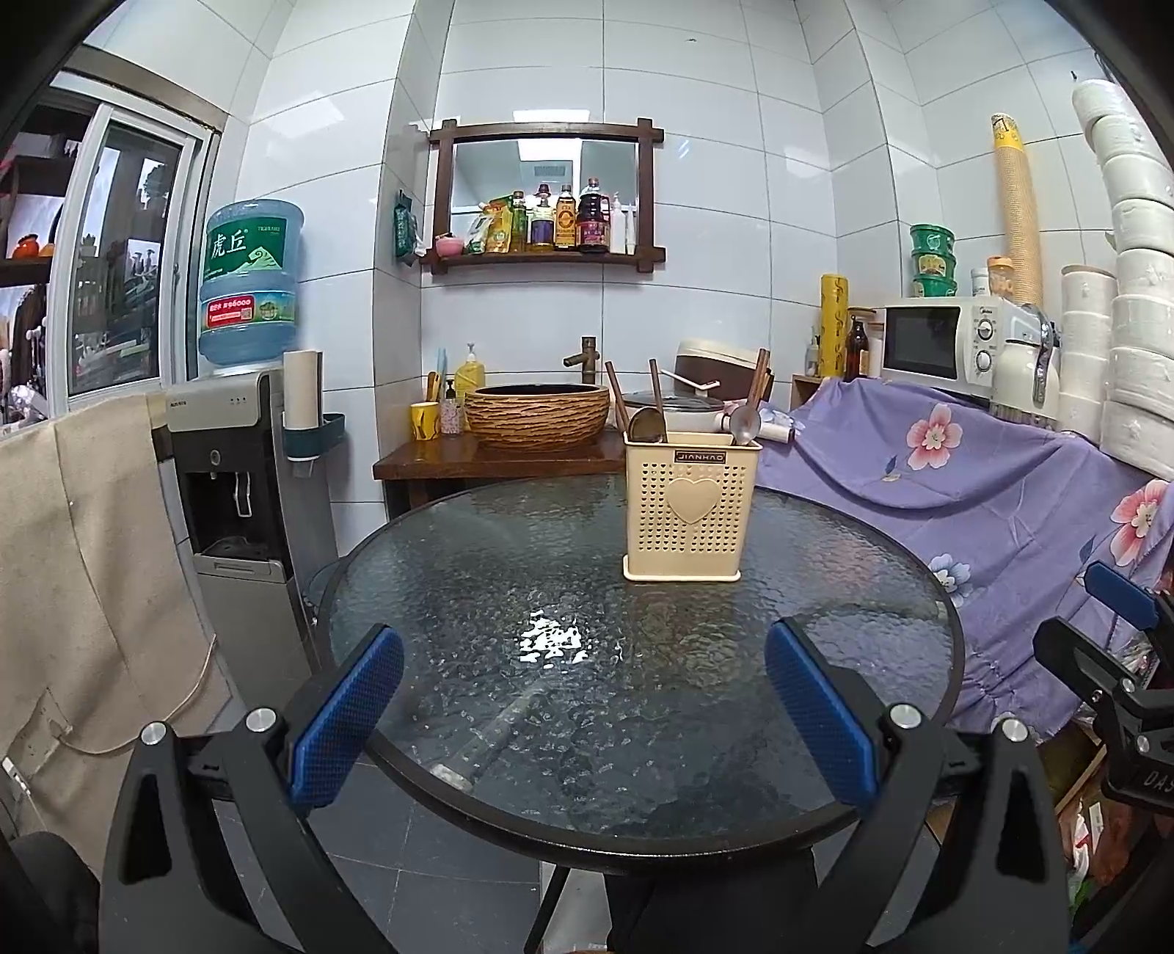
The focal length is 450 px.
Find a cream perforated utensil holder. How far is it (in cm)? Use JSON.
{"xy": [690, 488], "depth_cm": 46.1}
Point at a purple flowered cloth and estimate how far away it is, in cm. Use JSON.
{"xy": [915, 459], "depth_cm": 83.0}
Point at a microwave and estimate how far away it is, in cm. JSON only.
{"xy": [939, 343], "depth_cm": 84.6}
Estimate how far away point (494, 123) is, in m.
1.11
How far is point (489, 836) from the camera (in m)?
0.21
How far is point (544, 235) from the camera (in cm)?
121.7
